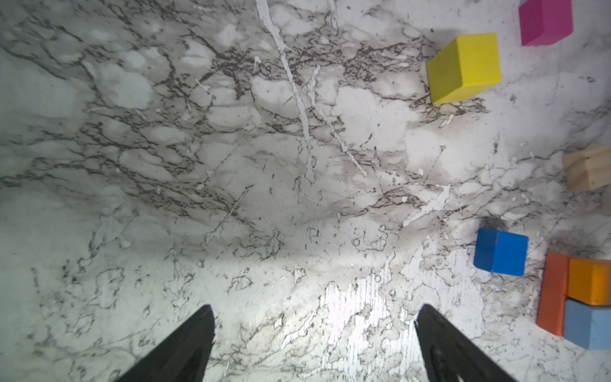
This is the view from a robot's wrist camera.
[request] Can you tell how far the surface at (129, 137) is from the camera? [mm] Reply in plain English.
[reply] Measured from the camera, the surface at (129, 137) is 131 mm away.
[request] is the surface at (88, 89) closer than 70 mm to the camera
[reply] no
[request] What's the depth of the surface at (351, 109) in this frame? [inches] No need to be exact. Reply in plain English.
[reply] Seen from the camera, the surface at (351, 109) lies at a depth of 6 in.
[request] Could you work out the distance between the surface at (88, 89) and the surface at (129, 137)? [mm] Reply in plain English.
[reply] A straight line from the surface at (88, 89) to the surface at (129, 137) would be 33 mm long.
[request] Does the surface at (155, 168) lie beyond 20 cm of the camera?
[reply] no
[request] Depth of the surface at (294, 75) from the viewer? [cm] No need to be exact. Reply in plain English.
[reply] The surface at (294, 75) lies at roughly 15 cm from the camera.
